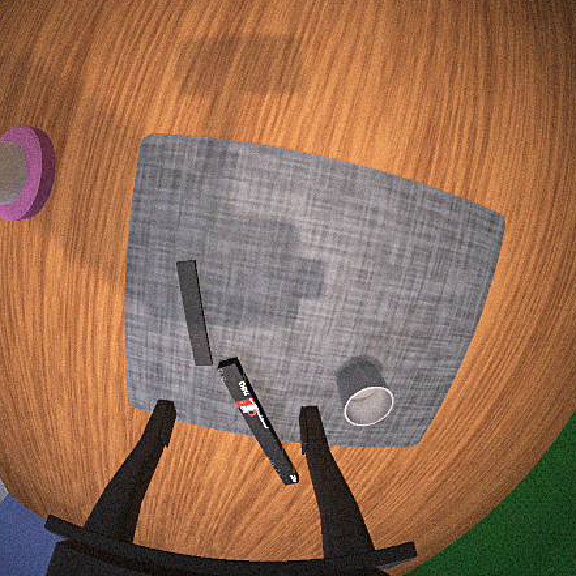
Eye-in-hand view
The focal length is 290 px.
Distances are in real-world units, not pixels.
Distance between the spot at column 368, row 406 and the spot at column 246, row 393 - 10.4 cm
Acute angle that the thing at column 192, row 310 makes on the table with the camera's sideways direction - 86°
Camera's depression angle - 73°
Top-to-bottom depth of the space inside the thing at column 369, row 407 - 3.0 cm
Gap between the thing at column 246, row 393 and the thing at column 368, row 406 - 6.8 cm
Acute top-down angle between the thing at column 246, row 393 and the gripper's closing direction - 68°
